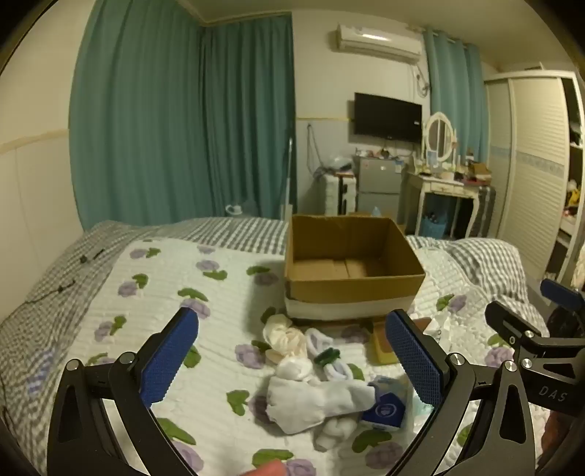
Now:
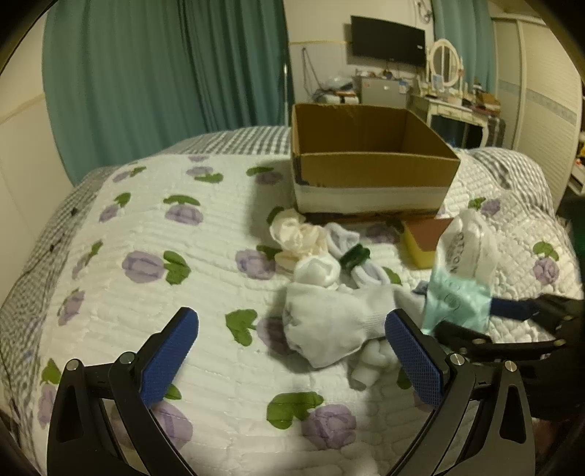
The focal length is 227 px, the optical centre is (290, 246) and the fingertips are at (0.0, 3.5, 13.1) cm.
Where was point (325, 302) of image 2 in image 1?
[293, 392]
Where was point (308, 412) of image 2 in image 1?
[281, 462]
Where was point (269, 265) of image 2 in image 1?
[261, 358]
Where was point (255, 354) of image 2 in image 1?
[246, 421]
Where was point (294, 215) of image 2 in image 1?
[283, 320]
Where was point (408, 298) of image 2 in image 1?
[362, 390]
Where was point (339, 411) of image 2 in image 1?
[304, 463]
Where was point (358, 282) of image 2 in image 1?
[328, 376]
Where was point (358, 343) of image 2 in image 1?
[319, 419]
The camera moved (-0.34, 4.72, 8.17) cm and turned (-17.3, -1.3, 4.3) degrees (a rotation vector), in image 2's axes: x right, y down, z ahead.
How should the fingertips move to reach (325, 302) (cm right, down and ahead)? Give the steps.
In image 1: (293, 392)
Lens distortion: too large to triangulate
Depth: about 16.6 cm
Right of the camera: about 2.6 cm
Down from the camera: about 4.3 cm
Offset = (right, down, depth) - fingertips = (2.6, 4.3, 16.6) - (0.0, 3.5, 13.1) = (2.6, 0.8, 3.5) cm
Would the fingertips close on that exact spot? no
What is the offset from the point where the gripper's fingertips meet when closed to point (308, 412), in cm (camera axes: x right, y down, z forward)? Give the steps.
In image 1: (281, 462)
Lens distortion: too large to triangulate
Depth: about 13.5 cm
Right of the camera: about 1.3 cm
Down from the camera: about 12.4 cm
Offset = (right, down, depth) - fingertips = (1.3, 12.4, 13.5) - (0.0, 3.5, 13.1) = (1.3, 8.9, 0.4) cm
Would the fingertips close on that exact spot? no
